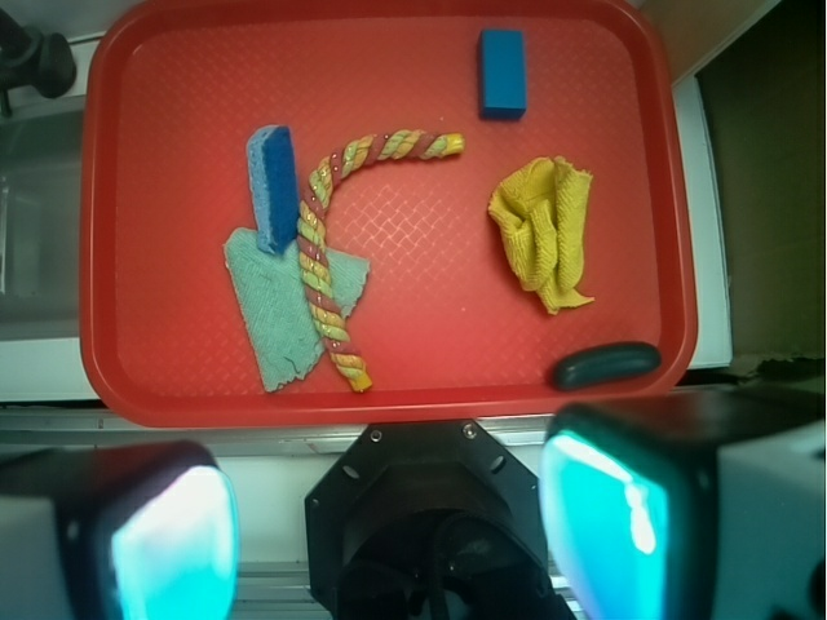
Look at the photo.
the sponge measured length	76 millimeters
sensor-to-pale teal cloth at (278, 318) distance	275 millimeters
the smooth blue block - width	32 millimeters
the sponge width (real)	29 millimeters
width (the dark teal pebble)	24 millimeters
